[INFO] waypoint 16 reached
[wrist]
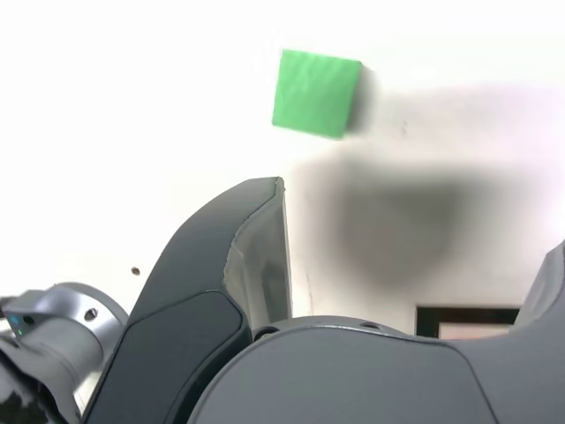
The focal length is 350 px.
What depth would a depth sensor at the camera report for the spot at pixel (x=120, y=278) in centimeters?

30.8 cm.

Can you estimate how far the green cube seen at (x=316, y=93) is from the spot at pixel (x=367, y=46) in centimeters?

5.2 cm.

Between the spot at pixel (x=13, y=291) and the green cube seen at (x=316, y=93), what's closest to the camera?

The green cube seen at (x=316, y=93).

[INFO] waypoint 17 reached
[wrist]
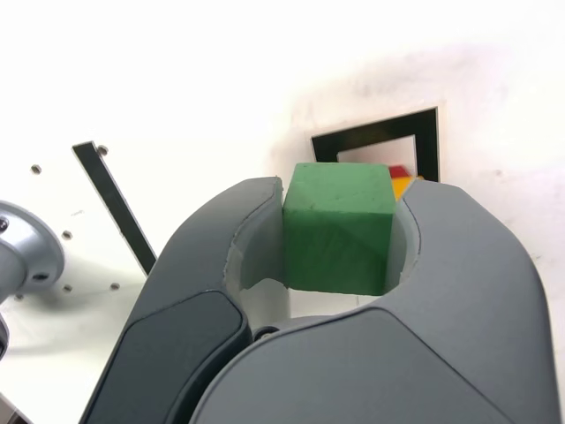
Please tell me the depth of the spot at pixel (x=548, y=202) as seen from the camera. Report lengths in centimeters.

29.6 cm.

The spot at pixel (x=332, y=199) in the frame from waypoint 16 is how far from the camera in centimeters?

23.8 cm.

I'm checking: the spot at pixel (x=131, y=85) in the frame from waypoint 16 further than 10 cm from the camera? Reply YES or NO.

YES.

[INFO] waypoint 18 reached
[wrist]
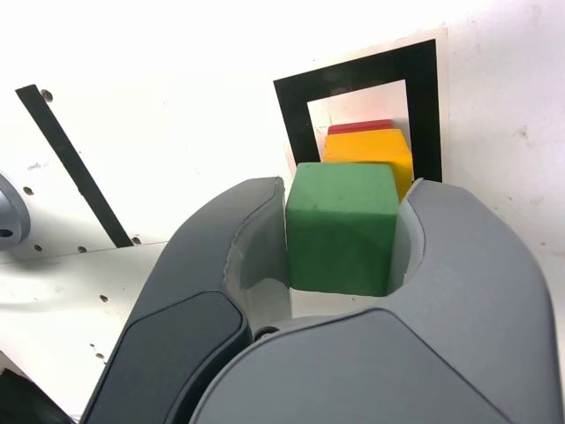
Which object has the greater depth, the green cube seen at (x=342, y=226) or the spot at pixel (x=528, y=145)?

The spot at pixel (x=528, y=145).

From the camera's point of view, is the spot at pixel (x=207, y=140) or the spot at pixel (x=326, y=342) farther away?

The spot at pixel (x=207, y=140).

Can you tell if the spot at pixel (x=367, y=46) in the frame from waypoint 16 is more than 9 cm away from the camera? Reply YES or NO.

YES.

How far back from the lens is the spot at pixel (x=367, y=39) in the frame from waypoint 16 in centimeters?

19.4 cm.

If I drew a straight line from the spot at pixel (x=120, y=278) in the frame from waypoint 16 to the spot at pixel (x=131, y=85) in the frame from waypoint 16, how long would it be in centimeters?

16.9 cm.

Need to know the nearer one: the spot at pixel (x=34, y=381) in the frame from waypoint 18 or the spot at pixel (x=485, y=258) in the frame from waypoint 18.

The spot at pixel (x=485, y=258) in the frame from waypoint 18.

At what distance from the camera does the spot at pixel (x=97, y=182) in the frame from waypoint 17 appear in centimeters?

29.5 cm.

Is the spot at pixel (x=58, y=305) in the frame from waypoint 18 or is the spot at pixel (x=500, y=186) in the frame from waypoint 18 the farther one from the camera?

The spot at pixel (x=58, y=305) in the frame from waypoint 18.

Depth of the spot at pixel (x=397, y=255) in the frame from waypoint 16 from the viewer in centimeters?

24.5 cm.

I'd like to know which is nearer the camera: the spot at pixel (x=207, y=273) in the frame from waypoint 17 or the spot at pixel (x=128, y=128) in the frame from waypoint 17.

The spot at pixel (x=207, y=273) in the frame from waypoint 17.

